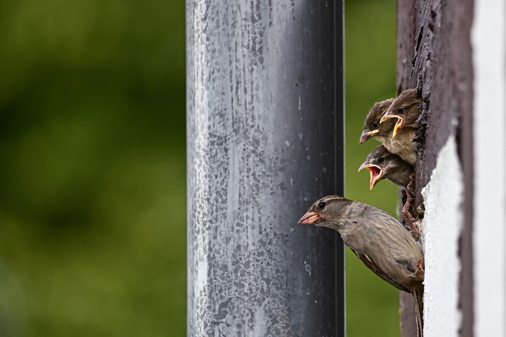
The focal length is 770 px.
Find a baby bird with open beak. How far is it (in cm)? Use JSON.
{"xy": [404, 125], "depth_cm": 44.8}
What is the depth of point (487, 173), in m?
0.321
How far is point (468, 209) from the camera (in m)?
0.334
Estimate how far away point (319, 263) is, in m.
0.432
